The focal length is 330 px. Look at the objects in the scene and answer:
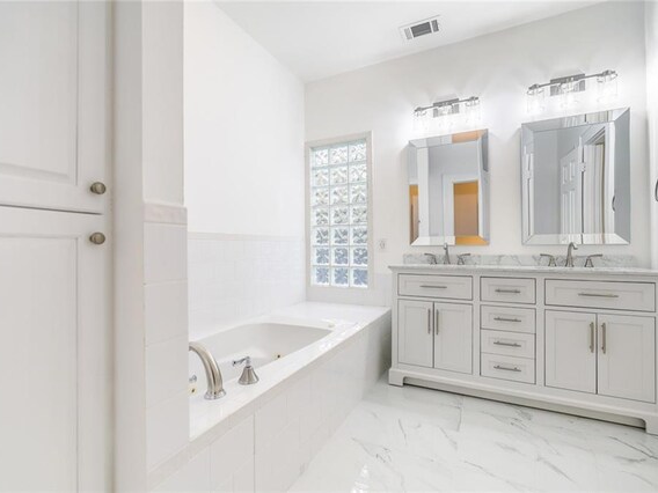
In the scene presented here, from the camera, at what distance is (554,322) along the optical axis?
2.04 meters

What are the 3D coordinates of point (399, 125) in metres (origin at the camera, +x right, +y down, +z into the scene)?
(0.63, -1.09, 2.99)

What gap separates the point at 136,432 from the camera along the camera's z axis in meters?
0.82

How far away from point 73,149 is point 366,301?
2.60 meters

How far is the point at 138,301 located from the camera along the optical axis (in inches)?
32.4

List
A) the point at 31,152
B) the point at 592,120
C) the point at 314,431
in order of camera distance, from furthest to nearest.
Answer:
the point at 592,120
the point at 314,431
the point at 31,152

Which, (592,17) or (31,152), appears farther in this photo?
(592,17)

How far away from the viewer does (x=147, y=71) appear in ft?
2.75

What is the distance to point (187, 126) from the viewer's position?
203cm

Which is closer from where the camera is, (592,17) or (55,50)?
(55,50)

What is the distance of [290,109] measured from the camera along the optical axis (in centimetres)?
315

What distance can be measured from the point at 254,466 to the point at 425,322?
5.09 feet

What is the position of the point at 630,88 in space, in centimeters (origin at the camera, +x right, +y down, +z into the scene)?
(205, -108, 227)

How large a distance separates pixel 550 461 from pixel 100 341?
199 centimetres

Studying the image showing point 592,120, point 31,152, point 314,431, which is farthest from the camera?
point 592,120

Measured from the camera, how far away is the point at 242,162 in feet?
8.32

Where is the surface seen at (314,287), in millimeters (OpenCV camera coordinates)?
(-146, 412, 3323)

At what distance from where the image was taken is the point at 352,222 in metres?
3.20

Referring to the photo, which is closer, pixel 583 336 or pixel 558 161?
pixel 583 336

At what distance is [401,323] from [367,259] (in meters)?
0.81

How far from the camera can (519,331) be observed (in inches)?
83.6

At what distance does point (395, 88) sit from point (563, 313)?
2.24m

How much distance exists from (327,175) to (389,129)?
738mm
